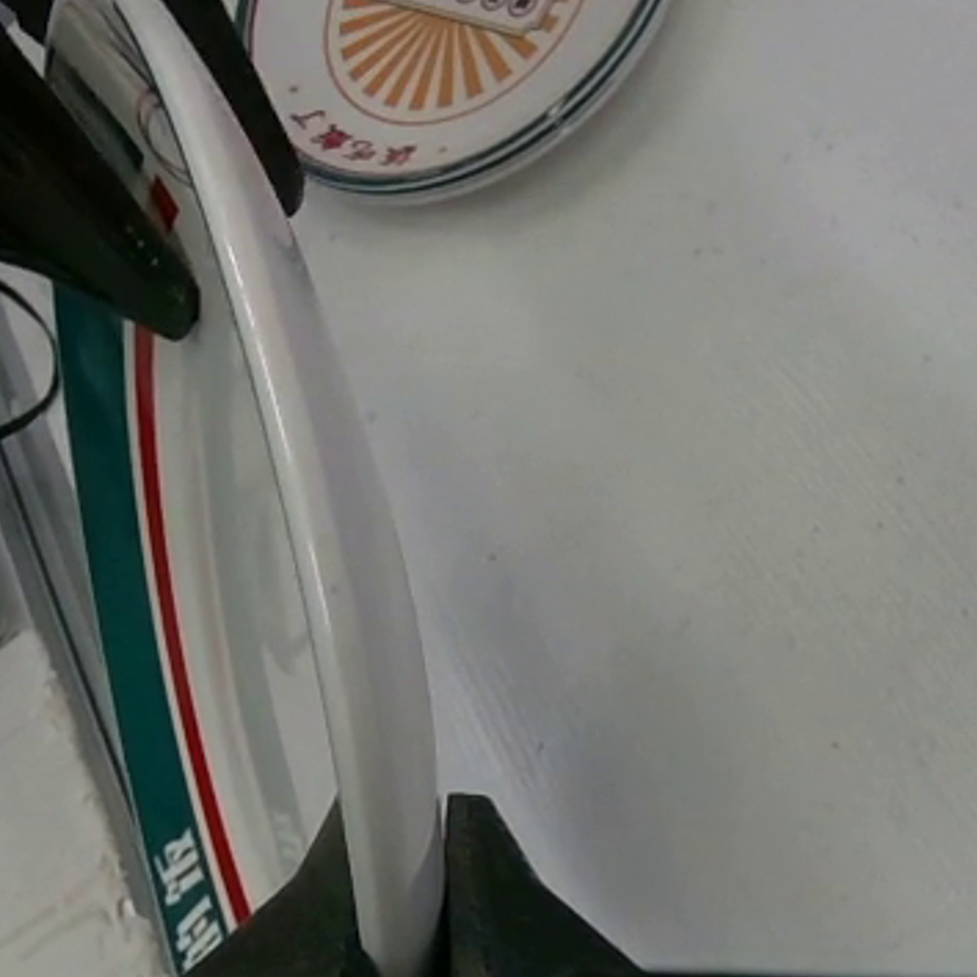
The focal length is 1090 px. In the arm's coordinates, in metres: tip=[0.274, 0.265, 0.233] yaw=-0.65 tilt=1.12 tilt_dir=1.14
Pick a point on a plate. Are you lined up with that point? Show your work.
Plate: pixel (418, 86)
Going straight down, the gripper lands at: (707, 867)
Gap right in the image ≈ -0.094 m
Gap up in the image ≈ 0.323 m
Image right, in the arm's axes = (cos(yaw), sin(yaw)) = (cos(-0.65), sin(-0.65)) = (0.796, -0.605)
Image up, in the arm's axes = (-sin(yaw), cos(yaw)) = (0.605, 0.796)
Move = gap right × image right + gap up × image up = -0.094 × (0.796, -0.605) + 0.323 × (0.605, 0.796) = (0.121, 0.314) m
Goal = tip + move = (0.274, 0.265) + (0.121, 0.314) = (0.395, 0.579) m
Distance to move = √(0.121² + 0.314²) = 0.337 m
Lined up (within 0.02 m)? 0.337 ≥ 0.02, so no
